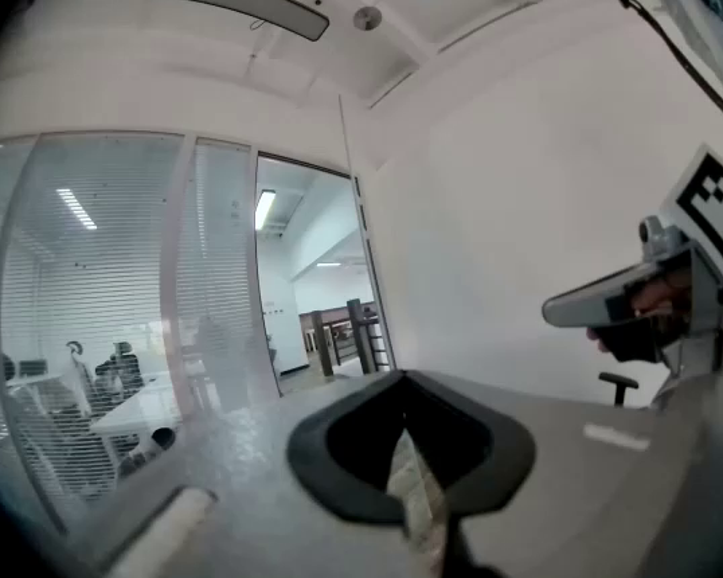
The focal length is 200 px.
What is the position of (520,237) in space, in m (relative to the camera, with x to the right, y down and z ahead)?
(0.900, -0.284, 0.908)

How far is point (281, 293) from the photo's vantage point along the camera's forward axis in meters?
4.455

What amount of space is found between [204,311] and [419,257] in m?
1.399

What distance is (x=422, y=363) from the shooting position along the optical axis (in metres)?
1.577

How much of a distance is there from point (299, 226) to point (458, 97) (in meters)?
3.352

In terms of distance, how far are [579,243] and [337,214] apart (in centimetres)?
264.0

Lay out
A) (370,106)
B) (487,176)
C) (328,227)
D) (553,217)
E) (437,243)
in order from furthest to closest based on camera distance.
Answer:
1. (328,227)
2. (370,106)
3. (437,243)
4. (487,176)
5. (553,217)

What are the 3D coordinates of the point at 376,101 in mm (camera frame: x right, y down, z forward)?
(104, -2136, 1752)

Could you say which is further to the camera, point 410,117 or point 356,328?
point 356,328

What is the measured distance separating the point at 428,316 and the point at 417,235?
638 mm

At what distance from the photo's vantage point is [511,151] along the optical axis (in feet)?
2.751

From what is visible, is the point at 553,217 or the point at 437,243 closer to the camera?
the point at 553,217

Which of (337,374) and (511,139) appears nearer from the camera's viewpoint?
(511,139)

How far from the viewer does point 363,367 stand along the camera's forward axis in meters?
2.619

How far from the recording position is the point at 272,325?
4.196 m

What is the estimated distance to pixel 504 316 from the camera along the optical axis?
1.043 m

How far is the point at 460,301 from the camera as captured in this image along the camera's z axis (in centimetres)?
127.7

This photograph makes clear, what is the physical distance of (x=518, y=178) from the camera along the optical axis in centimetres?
85.0

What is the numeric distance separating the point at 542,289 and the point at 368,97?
273.8cm

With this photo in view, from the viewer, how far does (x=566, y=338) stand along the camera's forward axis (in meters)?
0.760

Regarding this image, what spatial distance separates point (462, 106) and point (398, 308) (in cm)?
164.2

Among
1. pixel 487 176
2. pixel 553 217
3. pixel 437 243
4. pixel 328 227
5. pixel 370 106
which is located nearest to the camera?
pixel 553 217

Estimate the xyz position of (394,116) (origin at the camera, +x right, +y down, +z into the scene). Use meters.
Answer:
(0.278, -1.730, 1.588)
